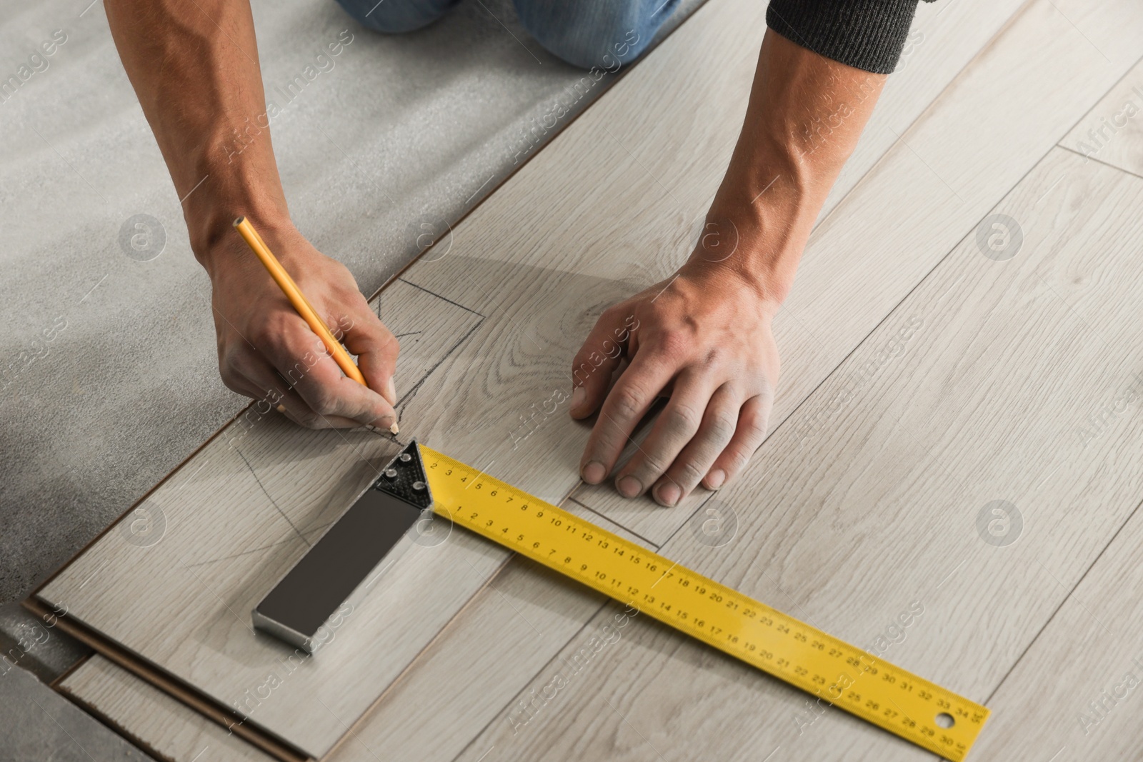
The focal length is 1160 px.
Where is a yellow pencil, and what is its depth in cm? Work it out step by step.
Position in the image: (297, 299)
Edge pixels: (238, 218), (363, 385)
Span in the image = sqrt((363 - 238)**2 + (385 - 218)**2) = 209 px
Actual span ~ 10.3 cm
Distance from the camera = focal length * actual span / span in the image = 1160 * 10.3 / 209 = 57.2 cm
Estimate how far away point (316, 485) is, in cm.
61.4
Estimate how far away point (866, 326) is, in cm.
68.2
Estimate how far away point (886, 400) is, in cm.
65.3
